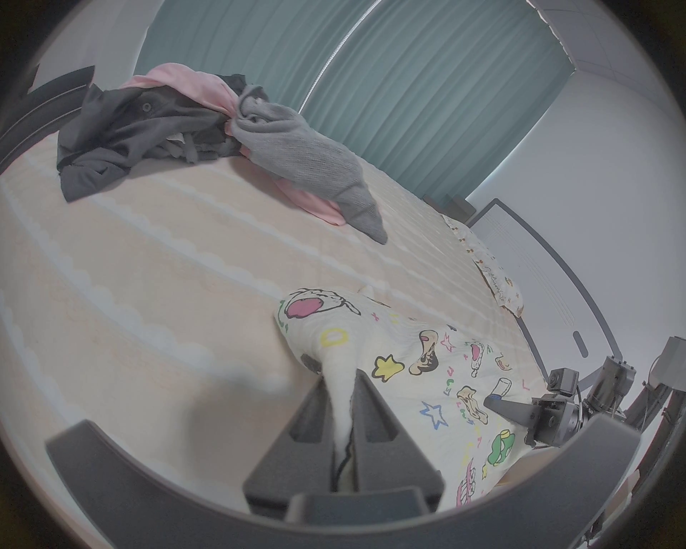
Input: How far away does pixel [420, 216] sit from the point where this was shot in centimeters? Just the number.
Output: 78.9
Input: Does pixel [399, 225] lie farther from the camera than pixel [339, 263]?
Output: Yep
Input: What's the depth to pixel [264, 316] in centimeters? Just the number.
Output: 14.1
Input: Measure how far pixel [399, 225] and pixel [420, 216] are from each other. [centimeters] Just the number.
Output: 38.5
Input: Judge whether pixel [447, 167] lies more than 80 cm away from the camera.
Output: Yep
